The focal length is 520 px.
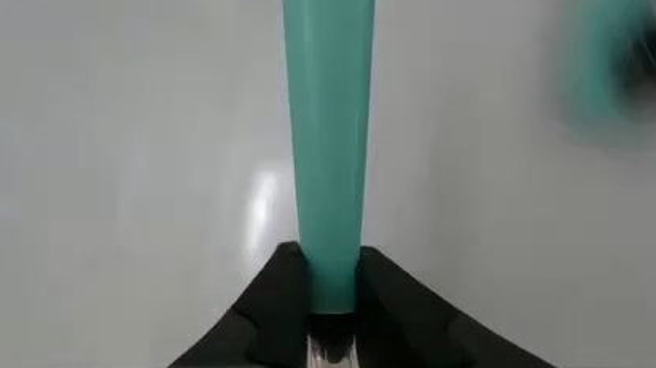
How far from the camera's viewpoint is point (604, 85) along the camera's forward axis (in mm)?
218

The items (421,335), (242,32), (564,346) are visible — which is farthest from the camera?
(242,32)

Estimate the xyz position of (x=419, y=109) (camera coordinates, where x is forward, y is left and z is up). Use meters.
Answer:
(0.227, -0.039, 0.032)

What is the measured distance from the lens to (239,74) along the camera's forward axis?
0.240m

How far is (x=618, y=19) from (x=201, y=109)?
18.3 centimetres

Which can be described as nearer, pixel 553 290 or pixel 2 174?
pixel 553 290

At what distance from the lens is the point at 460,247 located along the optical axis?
216 millimetres

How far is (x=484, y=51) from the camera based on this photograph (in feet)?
0.744

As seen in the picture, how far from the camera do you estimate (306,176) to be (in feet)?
0.268

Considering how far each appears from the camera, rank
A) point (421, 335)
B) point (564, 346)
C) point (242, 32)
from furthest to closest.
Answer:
point (242, 32)
point (564, 346)
point (421, 335)

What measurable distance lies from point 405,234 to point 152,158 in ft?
0.402

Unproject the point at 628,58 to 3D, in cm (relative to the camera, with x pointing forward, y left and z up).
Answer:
(21.8, -12.1, 5.1)

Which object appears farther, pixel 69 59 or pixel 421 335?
pixel 69 59

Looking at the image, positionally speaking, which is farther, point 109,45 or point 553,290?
point 109,45

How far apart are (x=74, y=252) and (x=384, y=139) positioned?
0.156 metres

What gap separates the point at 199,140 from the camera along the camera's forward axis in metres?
0.238

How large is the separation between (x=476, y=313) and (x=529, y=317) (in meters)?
0.020

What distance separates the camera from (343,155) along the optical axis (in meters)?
0.079

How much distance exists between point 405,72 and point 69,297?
7.40 inches

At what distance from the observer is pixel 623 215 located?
0.691ft

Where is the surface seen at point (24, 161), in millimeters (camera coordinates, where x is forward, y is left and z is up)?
(249, 155, 11)

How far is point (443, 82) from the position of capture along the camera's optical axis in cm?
22.7

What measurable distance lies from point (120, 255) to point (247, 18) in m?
0.128
